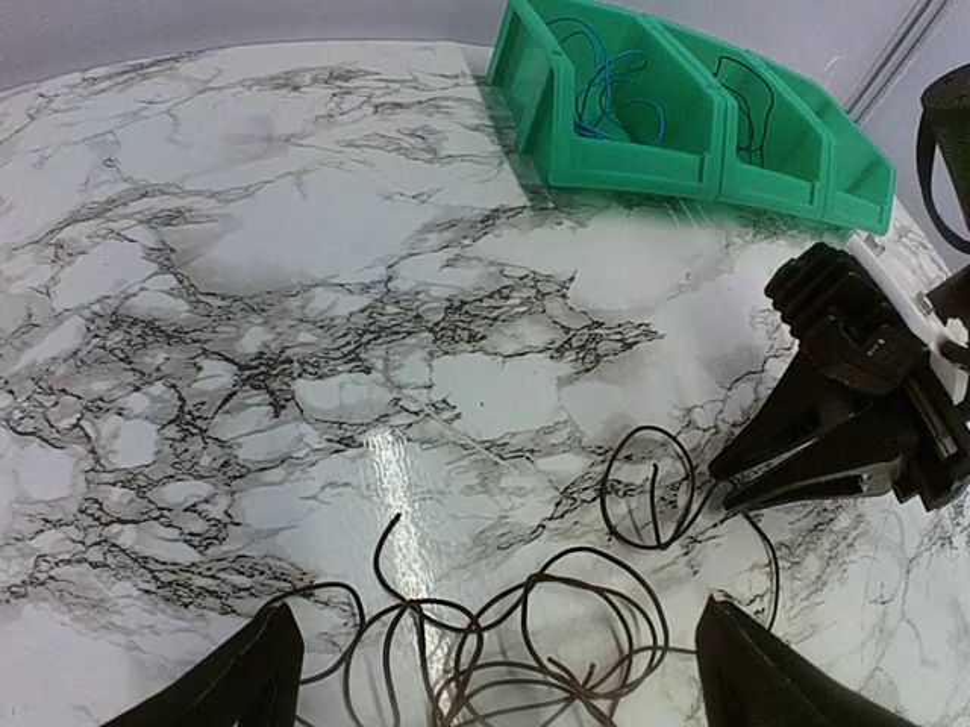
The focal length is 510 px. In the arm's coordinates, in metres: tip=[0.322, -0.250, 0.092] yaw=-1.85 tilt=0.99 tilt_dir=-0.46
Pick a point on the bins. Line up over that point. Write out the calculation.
Bins: at (667, 152)
Spot straight below the gripper: (438, 643)
Gap right in the image ≈ 0.121 m
Gap up in the image ≈ 0.257 m
Image right, in the arm's axes = (cos(yaw), sin(yaw)) = (cos(-1.85), sin(-1.85)) = (-0.276, -0.961)
Image up, in the arm's axes = (-sin(yaw), cos(yaw)) = (0.961, -0.276)
Move = gap right × image right + gap up × image up = 0.121 × (-0.276, -0.961) + 0.257 × (0.961, -0.276) = (0.214, -0.187) m
New position = tip + move = (0.322, -0.250) + (0.214, -0.187) = (0.536, -0.437) m
Distance to move = √(0.214² + (-0.187)²) = 0.284 m
Lined up to begin with (within 0.02 m)? 0.284 ≥ 0.02, so no
